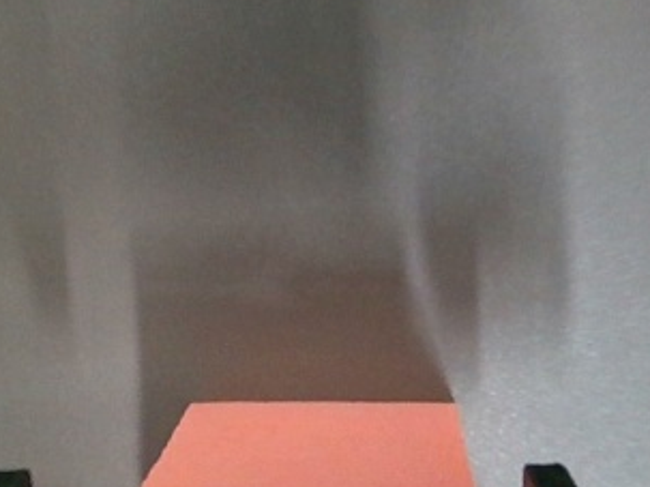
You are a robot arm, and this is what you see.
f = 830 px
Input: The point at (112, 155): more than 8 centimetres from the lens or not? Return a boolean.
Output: True
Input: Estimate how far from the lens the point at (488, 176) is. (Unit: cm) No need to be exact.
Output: Approximately 19 centimetres.
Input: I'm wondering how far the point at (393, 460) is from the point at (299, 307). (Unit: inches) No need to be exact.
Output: Approximately 2 inches.
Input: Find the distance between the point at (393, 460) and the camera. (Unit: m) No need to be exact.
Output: Approximately 0.16 metres.
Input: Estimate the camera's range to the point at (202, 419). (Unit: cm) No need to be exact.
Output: Approximately 19 centimetres.
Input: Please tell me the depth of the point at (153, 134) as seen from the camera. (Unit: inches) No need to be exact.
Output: Approximately 8 inches.
